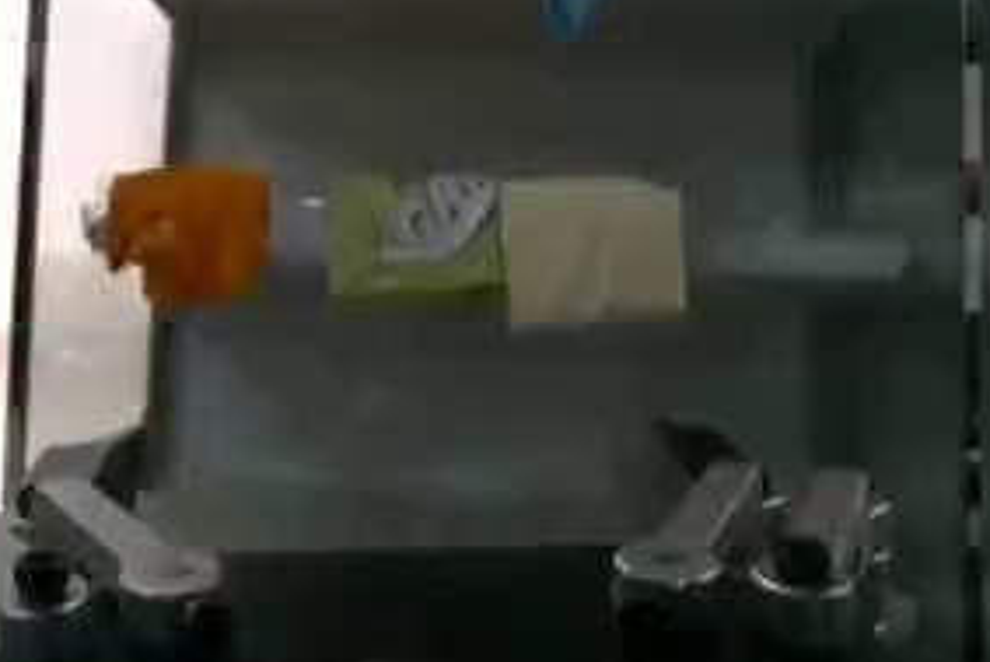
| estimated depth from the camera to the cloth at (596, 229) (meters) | 1.24 |
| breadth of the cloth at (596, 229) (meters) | 0.19 |
